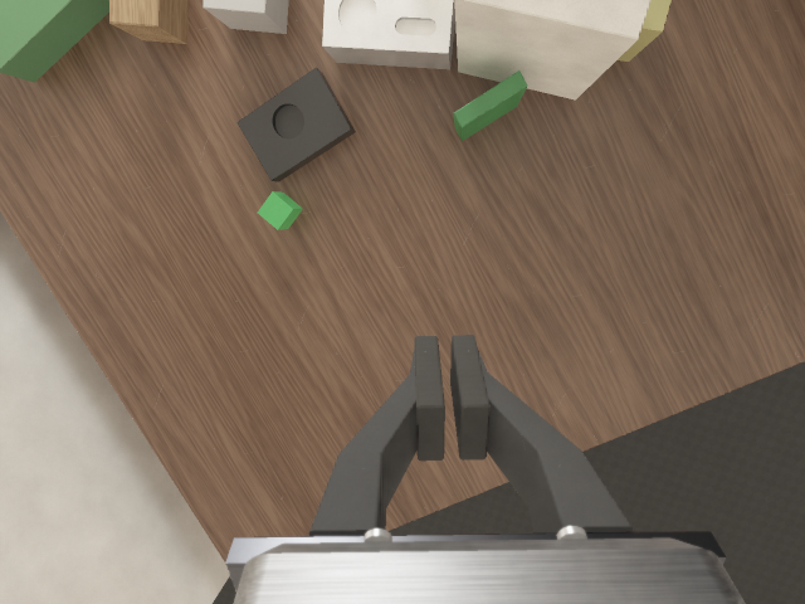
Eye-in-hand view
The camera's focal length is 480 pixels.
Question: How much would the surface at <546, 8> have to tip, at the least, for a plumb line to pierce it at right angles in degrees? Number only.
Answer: 0

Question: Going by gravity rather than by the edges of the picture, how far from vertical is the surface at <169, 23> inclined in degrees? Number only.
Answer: 0

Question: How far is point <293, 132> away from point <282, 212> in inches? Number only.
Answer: 3

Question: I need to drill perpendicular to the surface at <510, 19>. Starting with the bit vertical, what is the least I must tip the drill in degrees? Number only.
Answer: 90

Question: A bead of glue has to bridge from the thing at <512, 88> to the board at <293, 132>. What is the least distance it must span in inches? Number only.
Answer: 4

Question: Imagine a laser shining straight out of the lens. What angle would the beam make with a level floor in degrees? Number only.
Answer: 77

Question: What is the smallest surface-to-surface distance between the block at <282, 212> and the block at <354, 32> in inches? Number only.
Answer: 5

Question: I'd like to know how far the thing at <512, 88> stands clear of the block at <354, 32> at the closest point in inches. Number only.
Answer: 2

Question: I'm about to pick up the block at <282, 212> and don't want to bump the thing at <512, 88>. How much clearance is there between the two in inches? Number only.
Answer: 6

